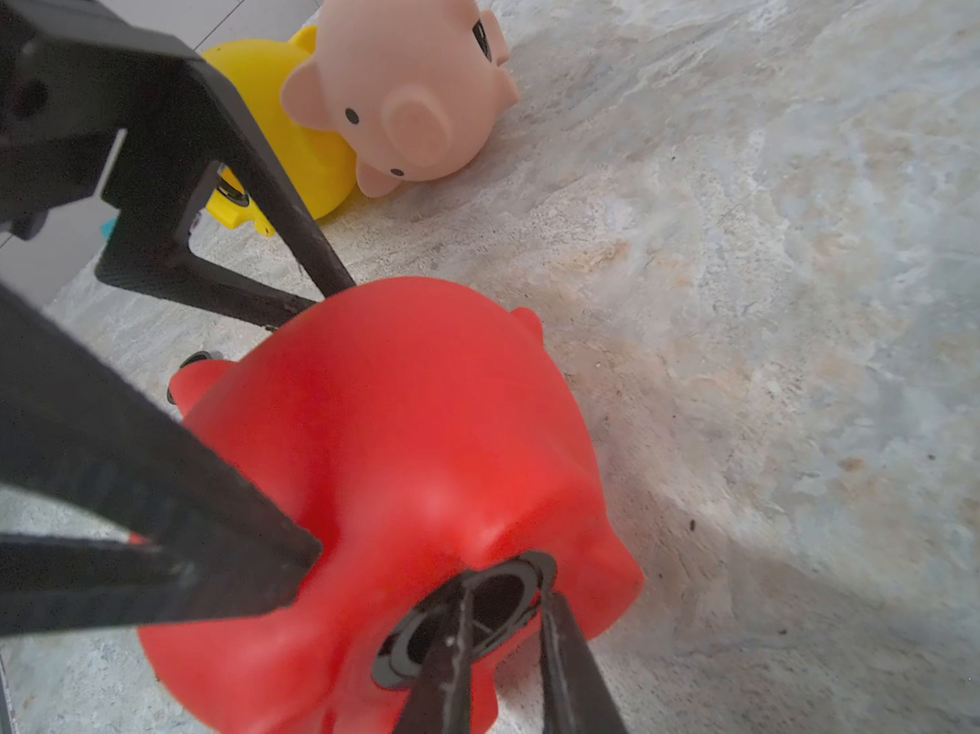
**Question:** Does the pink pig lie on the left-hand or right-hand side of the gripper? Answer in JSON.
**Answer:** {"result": "left"}

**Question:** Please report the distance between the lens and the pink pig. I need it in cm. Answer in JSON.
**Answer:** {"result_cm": 22.3}

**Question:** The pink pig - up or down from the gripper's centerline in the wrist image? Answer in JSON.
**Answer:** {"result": "up"}

